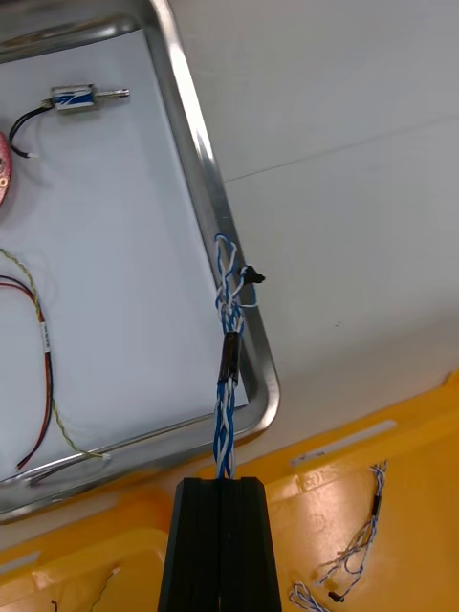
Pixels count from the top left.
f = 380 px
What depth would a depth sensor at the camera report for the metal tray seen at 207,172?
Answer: 26.7 centimetres
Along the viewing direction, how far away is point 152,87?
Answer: 28.2 centimetres
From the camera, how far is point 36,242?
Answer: 28.3 centimetres
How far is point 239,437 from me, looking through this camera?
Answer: 29.0 centimetres
